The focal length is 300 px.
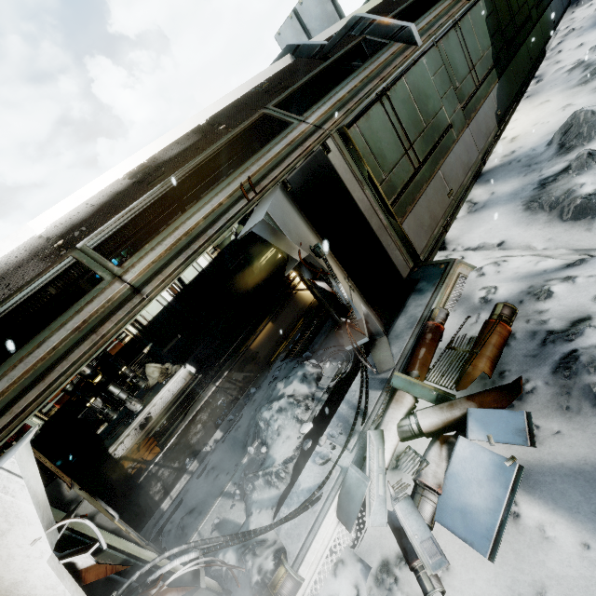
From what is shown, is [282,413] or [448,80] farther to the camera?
[448,80]

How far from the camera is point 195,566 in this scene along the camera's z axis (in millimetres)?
2566

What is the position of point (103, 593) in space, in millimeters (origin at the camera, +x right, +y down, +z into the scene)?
(-1722, 2622, 2643)

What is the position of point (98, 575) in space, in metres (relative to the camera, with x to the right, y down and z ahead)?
(-1.49, 2.08, 2.23)

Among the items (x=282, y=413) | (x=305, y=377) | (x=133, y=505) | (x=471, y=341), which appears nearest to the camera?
(x=471, y=341)

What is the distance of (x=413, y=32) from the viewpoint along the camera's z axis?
5988 mm

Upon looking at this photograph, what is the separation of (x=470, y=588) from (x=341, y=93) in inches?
257

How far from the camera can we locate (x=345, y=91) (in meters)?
5.19

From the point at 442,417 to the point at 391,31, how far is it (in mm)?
7441

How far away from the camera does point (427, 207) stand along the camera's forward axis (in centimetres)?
559

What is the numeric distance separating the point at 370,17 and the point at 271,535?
30.1 feet

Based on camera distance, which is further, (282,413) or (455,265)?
(455,265)

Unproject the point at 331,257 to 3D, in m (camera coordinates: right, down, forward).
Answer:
(0.45, -0.55, 4.03)

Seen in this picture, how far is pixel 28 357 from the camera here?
2754 millimetres

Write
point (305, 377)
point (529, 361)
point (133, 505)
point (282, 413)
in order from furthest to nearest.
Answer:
point (133, 505) > point (305, 377) > point (282, 413) > point (529, 361)

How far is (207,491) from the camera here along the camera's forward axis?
16.8ft

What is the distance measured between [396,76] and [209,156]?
3495 millimetres

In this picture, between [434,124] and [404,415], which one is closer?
[404,415]

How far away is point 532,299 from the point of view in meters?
3.64

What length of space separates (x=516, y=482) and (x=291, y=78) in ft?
26.7

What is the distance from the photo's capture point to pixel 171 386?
8.96 metres

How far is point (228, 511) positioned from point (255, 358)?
154 inches

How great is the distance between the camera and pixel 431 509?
2721mm
